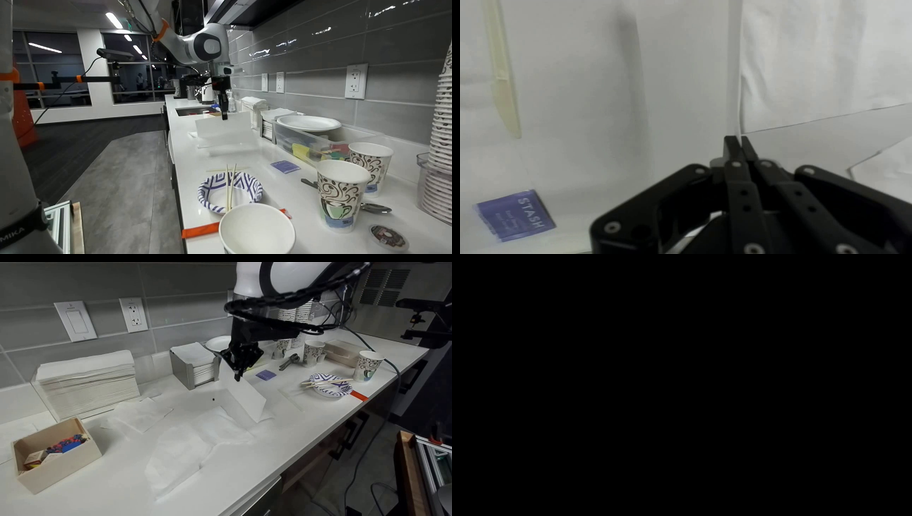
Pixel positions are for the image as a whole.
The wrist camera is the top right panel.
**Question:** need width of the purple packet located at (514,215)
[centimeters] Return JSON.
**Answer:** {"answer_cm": 8.2}

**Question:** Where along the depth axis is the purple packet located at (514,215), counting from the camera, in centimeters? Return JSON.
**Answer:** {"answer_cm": 33.6}

